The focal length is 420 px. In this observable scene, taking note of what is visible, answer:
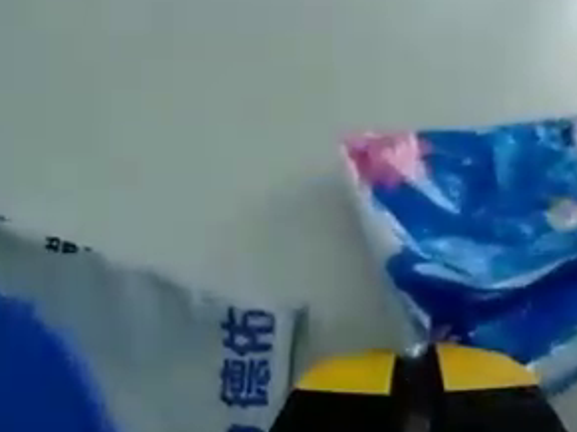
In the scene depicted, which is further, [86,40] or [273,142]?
[86,40]

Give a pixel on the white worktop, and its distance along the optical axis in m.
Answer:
(325, 38), 0.190 m

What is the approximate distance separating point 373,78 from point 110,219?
0.126 metres

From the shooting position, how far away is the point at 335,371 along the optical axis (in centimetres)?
9.8

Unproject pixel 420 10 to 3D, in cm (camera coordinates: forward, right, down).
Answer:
(20.7, 7.0, -11.4)

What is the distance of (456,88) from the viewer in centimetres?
17.9

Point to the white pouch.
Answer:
[26,389]

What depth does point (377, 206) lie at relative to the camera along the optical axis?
138mm

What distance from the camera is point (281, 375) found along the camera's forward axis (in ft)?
0.348

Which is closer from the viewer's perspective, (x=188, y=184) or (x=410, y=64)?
(x=188, y=184)

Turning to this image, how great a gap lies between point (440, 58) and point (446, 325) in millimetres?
137

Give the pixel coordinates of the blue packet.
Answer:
[512,225]

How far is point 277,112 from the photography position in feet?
0.552

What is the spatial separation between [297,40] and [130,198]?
10.6 centimetres

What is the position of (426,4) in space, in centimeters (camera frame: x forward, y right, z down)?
(21.0, 7.5, -12.1)

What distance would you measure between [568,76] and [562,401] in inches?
6.99

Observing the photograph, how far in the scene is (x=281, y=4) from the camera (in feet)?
0.662

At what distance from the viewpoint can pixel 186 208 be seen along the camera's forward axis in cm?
14.8

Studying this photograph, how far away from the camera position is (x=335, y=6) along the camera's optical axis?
0.203 m

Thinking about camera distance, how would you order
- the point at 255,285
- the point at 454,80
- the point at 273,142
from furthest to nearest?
the point at 454,80 → the point at 273,142 → the point at 255,285
